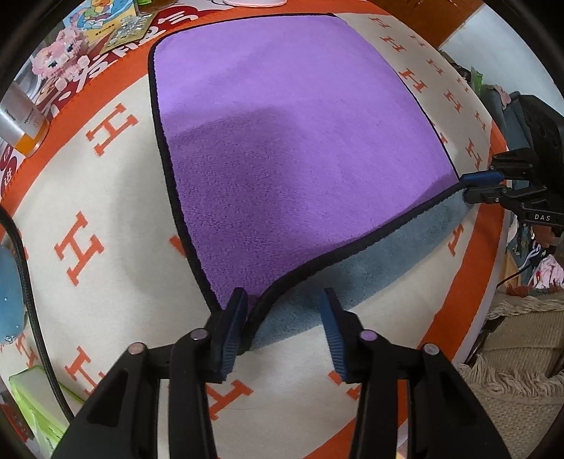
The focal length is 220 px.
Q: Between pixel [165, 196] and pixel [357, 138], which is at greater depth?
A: pixel [357, 138]
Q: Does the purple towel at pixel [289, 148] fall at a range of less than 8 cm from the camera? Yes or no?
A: no
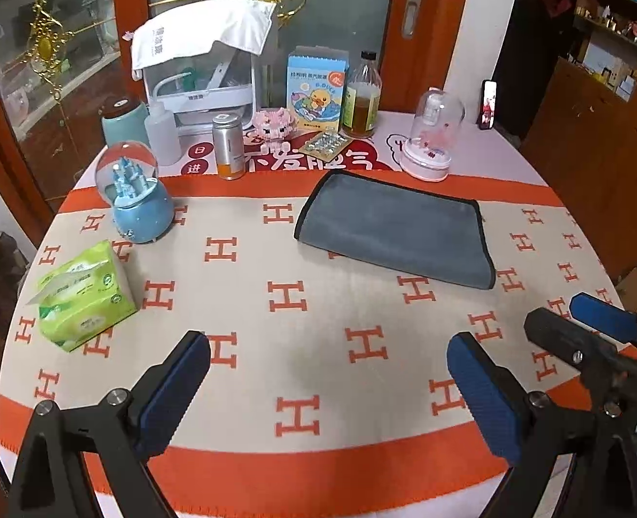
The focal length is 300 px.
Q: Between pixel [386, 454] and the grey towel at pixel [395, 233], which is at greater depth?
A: grey towel at pixel [395, 233]
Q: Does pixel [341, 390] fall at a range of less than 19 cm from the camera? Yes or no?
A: no
